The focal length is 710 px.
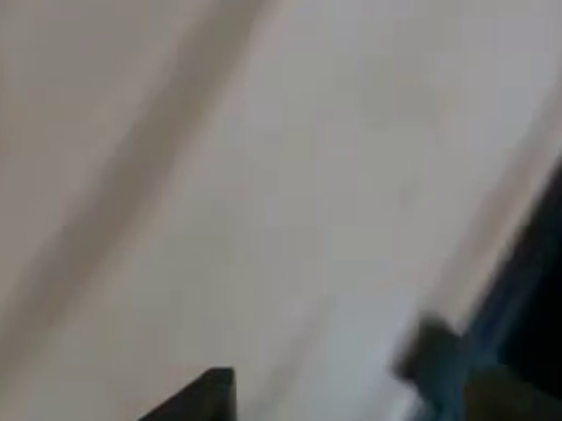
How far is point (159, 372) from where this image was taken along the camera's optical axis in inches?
8.47

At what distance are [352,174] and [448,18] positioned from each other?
6.4cm

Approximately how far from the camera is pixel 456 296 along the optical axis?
0.27m

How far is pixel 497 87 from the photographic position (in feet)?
0.86

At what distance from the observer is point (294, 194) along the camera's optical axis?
0.23m

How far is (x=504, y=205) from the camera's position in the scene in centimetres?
27.2

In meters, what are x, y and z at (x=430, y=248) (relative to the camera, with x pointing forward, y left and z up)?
(0.258, -0.055, -0.014)

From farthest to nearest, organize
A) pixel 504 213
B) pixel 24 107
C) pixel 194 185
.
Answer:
pixel 504 213, pixel 194 185, pixel 24 107

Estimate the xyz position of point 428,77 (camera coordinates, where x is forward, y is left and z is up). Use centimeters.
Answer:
(24.7, -5.1, 4.6)

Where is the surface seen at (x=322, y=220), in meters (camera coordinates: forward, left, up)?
(0.235, -0.014, -0.004)

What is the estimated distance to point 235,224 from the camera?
0.22 meters

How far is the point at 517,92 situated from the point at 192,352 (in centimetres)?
15.4

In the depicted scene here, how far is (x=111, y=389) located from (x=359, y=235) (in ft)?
0.32

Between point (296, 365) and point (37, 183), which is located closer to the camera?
point (37, 183)

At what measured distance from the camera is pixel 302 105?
0.23 metres

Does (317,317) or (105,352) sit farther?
(317,317)

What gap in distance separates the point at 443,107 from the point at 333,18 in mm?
54

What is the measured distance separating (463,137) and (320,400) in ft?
0.35

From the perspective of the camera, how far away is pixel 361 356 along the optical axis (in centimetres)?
25.0

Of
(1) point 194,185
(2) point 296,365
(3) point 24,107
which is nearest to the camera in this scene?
(3) point 24,107

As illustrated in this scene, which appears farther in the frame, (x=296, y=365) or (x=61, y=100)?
(x=296, y=365)

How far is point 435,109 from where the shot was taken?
0.25m
